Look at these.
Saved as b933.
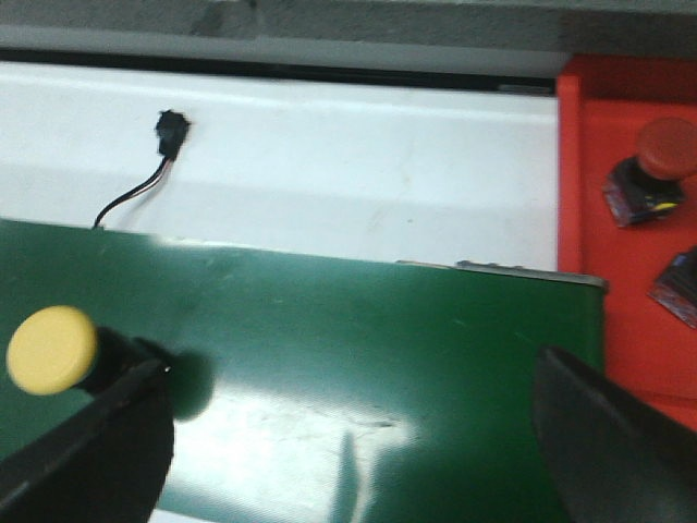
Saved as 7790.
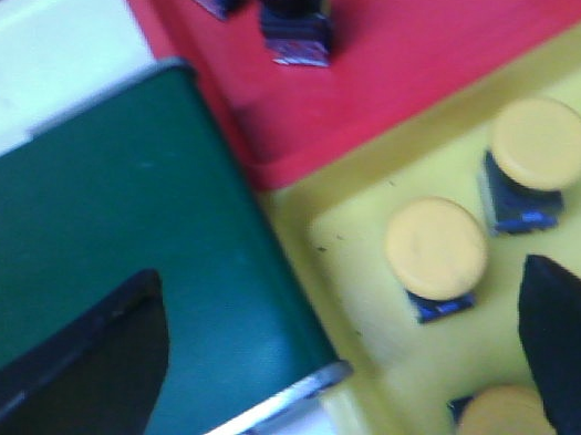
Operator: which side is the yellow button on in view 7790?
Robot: Right.
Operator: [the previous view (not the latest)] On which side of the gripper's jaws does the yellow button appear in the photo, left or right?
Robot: Left.
